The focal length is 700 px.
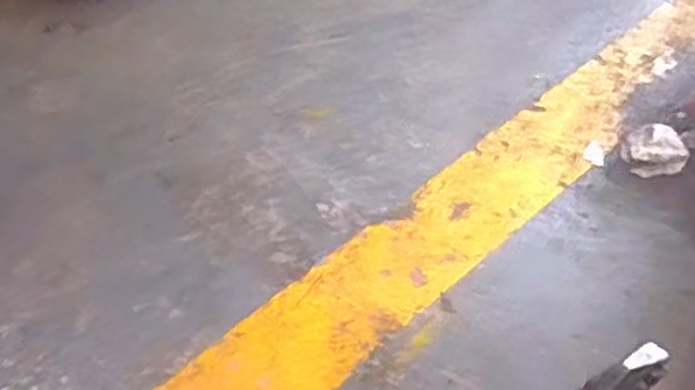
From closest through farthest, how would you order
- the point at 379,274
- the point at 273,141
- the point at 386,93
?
the point at 379,274 → the point at 273,141 → the point at 386,93

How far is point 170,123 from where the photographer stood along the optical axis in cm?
100.0

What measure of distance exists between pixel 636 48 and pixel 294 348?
0.779 metres

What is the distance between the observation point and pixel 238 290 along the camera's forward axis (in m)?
0.834

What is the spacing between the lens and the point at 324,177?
0.966 metres

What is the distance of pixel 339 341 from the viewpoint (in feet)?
2.660

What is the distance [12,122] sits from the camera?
1009mm

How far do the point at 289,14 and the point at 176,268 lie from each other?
52.7 centimetres

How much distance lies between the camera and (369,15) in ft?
3.959

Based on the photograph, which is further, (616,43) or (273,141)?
(616,43)

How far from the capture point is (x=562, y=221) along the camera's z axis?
0.953m

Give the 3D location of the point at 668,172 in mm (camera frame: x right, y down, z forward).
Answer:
(429, -30, 1004)

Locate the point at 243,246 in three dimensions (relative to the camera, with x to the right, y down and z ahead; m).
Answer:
(-0.136, 0.065, 0.876)

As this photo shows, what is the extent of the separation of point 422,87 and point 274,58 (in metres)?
0.238

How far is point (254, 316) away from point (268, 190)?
0.192 meters

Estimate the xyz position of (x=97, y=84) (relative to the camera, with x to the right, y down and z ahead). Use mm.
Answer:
(-401, -177, 1073)

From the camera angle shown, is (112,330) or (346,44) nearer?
(112,330)

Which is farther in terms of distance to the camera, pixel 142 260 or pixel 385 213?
pixel 385 213

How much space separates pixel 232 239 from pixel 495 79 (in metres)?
0.514

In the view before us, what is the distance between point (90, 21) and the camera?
1165mm

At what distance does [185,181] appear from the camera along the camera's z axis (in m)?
0.932

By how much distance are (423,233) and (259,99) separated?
0.325 meters

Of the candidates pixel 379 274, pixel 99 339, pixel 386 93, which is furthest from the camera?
pixel 386 93
